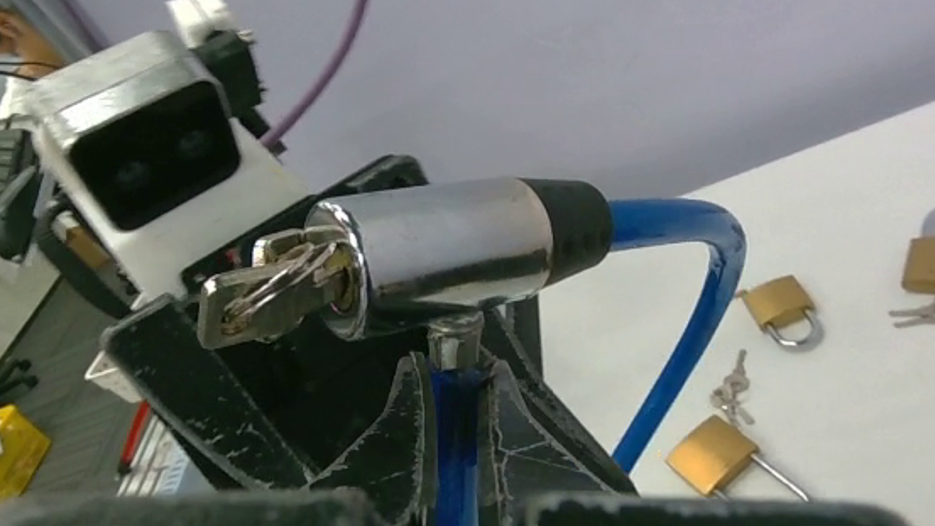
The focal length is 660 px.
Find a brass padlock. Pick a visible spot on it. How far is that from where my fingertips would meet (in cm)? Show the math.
Where the fingertips would meet: pixel (463, 371), depth: about 14.9 cm
Brass padlock: pixel (778, 303), depth: about 56.9 cm
Ahead = object depth - fingertip depth = 56.9 - 14.9 = 42.0 cm
Right of the fingertips: about 26.8 cm
Down from the fingertips: about -1.1 cm
Total distance = sqrt(ahead^2 + right^2 + down^2) = sqrt(42.0^2 + 26.8^2 + (-1.1)^2) = 49.8 cm
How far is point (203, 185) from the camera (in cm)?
19.3
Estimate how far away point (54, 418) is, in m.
3.097
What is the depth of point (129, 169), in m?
0.173
